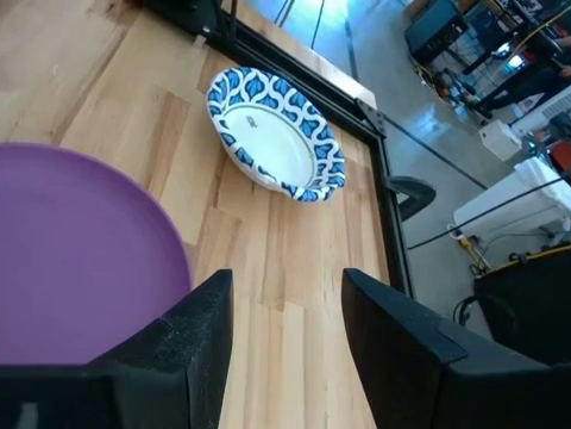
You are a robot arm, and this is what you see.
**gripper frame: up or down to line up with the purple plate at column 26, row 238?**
down

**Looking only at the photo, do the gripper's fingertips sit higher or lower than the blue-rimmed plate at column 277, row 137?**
lower

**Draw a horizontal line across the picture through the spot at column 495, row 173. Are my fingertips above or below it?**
below

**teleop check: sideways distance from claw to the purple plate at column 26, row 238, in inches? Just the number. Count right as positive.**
-6.4

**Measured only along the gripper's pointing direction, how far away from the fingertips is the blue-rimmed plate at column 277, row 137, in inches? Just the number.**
15.4

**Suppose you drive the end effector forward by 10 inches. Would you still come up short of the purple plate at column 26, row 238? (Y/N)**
N

